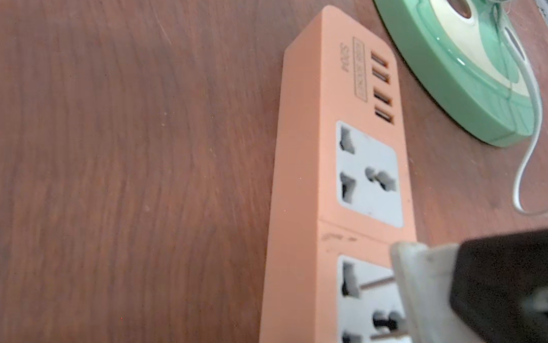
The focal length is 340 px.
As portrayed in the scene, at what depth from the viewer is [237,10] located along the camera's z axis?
0.521 ft

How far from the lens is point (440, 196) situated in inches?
7.89

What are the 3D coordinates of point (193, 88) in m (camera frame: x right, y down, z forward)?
(-0.031, -0.030, 0.131)

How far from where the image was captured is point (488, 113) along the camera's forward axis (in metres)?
0.237

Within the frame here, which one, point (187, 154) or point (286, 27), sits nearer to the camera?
point (187, 154)

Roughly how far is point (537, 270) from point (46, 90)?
131 millimetres

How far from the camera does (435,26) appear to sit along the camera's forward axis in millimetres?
229

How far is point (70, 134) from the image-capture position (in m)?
0.102

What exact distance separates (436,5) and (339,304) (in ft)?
0.734

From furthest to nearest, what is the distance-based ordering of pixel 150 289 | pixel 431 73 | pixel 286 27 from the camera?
1. pixel 431 73
2. pixel 286 27
3. pixel 150 289

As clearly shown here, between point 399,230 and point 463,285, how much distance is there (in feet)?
0.129

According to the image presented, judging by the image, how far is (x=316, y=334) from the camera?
8.7 centimetres

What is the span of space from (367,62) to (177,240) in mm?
101

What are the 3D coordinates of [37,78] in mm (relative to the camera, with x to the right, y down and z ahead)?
(-71, -26, 102)

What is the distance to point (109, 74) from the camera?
115 millimetres

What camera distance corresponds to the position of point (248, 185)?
130mm

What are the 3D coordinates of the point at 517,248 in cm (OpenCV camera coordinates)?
(4.9, 1.4, 6.8)

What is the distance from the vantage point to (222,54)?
0.145 metres

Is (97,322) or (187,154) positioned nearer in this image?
(97,322)

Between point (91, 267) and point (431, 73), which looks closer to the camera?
point (91, 267)

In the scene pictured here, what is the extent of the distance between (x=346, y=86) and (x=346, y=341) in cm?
8.3

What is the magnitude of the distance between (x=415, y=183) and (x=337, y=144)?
0.096 m

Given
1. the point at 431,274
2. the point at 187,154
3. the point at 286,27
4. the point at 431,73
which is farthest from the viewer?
the point at 431,73
